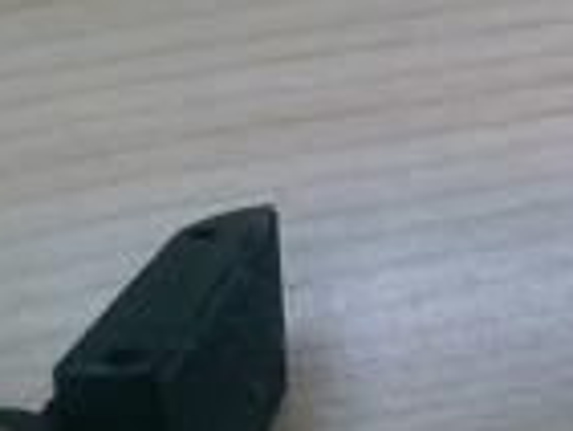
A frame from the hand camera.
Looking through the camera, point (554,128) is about 5 in away.
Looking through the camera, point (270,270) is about 4 in away.
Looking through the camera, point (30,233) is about 5 in away.
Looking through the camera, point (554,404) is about 4 in away.
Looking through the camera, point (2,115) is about 5 in away.
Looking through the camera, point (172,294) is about 3 in away.
